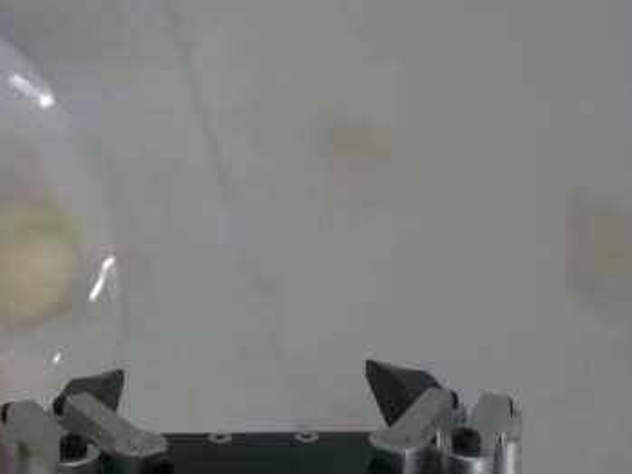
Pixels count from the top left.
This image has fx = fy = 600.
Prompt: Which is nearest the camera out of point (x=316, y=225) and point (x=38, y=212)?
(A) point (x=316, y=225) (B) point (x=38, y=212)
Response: B

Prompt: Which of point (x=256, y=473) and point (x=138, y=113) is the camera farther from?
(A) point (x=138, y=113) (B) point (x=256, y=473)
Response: A

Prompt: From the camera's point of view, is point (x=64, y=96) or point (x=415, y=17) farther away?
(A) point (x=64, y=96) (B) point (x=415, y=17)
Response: B

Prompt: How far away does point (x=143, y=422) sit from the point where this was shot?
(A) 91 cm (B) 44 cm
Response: B

